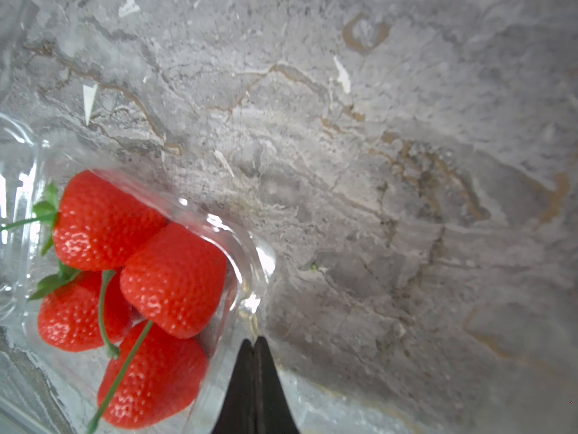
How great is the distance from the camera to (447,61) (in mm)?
85

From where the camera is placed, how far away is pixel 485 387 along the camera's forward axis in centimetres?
9.7

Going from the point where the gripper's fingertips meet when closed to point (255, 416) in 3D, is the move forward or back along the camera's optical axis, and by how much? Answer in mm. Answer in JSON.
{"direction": "back", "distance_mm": 27}

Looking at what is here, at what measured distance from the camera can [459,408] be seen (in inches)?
3.95

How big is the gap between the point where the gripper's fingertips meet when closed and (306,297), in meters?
0.03

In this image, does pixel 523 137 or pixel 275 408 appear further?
pixel 523 137

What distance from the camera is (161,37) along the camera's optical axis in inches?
4.00

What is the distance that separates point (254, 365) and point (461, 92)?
0.11 meters

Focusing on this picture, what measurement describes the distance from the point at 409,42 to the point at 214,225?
0.10 metres

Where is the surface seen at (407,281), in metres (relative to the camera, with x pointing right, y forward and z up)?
(0.043, 0.097, -0.022)

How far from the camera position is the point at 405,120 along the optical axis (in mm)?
90

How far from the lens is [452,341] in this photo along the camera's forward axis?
0.10 m

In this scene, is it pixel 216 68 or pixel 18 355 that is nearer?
pixel 216 68

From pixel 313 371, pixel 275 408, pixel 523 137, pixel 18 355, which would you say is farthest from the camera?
pixel 18 355

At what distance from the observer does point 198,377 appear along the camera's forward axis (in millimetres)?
115

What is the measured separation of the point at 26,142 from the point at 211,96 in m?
0.13

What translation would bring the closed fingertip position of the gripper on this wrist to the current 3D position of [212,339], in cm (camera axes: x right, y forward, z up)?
(-2.6, 2.3, -0.8)

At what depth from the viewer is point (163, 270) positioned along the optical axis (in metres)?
0.09

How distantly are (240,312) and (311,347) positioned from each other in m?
0.03

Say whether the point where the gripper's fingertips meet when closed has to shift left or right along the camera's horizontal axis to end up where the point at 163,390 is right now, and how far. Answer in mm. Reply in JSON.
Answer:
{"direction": "left", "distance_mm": 42}

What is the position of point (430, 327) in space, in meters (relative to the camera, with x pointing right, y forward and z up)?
(0.051, 0.098, -0.038)

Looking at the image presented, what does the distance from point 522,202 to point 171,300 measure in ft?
0.40

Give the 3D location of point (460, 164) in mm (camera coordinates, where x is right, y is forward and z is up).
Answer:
(55, 89, 16)

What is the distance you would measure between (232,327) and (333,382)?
4.9cm

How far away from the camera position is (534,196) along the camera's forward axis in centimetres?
8.6

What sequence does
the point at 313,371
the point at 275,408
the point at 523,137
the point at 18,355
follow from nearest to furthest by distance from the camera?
the point at 275,408
the point at 523,137
the point at 313,371
the point at 18,355

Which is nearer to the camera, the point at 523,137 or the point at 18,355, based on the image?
the point at 523,137
